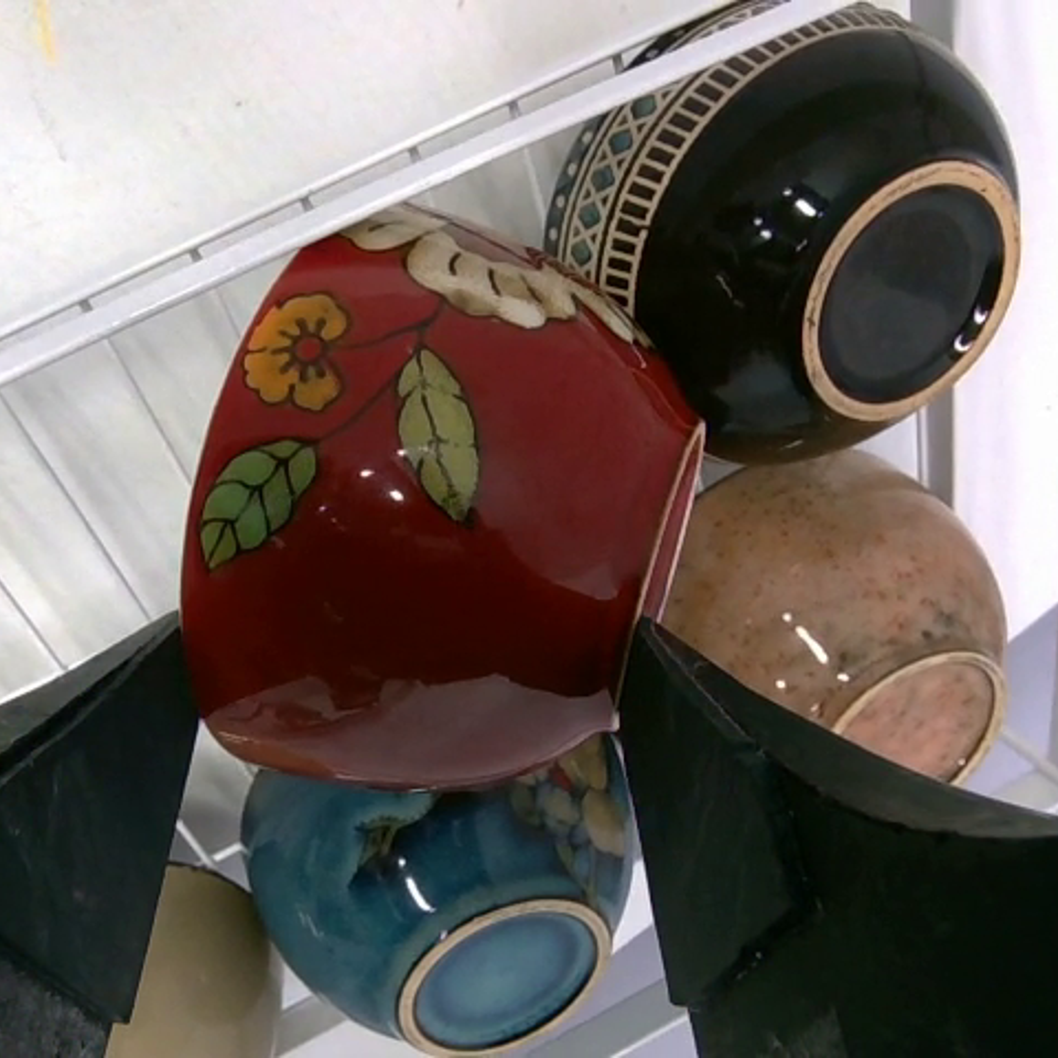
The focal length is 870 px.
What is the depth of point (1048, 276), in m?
0.322
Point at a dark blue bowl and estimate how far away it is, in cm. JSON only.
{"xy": [444, 918], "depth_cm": 21.4}
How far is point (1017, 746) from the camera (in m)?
0.300
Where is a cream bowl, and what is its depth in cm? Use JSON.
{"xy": [190, 981], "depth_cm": 24.1}
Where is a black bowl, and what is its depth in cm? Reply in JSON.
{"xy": [818, 221], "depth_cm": 16.4}
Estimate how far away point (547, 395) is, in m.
0.130
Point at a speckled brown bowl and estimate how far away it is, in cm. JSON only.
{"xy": [829, 596], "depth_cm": 22.8}
